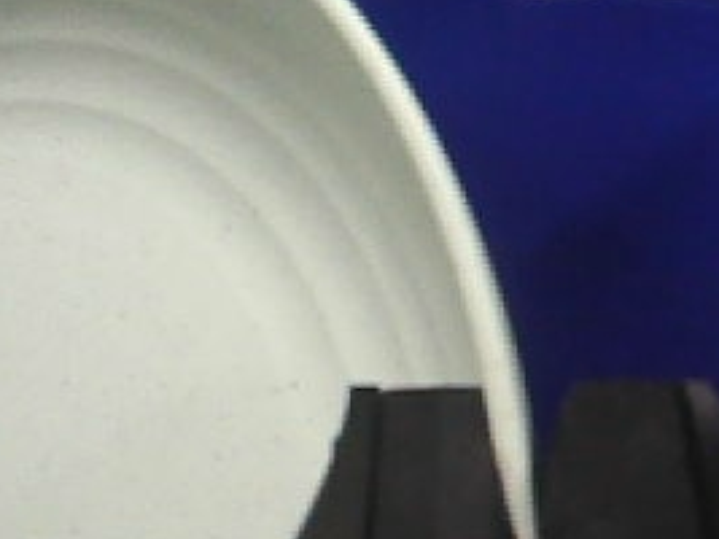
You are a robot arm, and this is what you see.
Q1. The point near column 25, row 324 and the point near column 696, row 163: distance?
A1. Approximately 0.593 metres.

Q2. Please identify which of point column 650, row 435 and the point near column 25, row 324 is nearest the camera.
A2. That's point column 650, row 435.

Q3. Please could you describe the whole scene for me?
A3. A whitish round dish with stepped rings inside its rim fills the left side of the view, and it is only partly in frame. A deep blue background lies to the right. At the bottom, two dark gripper fingers are positioned on either side of the dish's rim.

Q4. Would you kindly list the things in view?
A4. Pale round dish, dark gripper fingers, blue surface

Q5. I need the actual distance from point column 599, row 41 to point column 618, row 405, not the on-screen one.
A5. They're about 0.626 metres apart.

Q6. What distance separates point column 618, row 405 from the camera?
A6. I'd estimate 0.109 metres.

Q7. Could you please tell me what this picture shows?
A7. It shows a close-up of a pale, round, shallow dish with a raised rim against a deep blue background, with two dark gripper fingers on either side of the rim.

